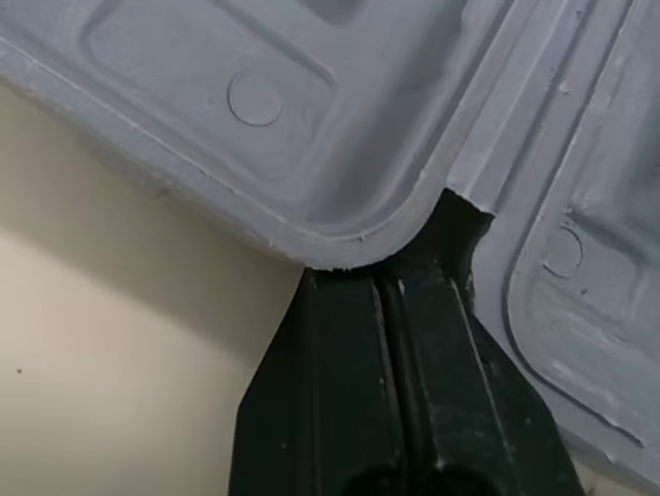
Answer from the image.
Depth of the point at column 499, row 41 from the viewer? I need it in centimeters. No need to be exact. It's 9 cm away.
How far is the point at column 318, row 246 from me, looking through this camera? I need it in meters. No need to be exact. The depth is 0.08 m.
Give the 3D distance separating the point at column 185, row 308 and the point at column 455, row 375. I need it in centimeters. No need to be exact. ~5 cm
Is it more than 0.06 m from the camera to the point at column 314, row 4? yes
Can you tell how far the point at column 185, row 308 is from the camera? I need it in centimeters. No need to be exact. Approximately 10 cm.
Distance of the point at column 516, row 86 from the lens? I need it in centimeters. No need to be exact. Roughly 9 cm from the viewpoint.
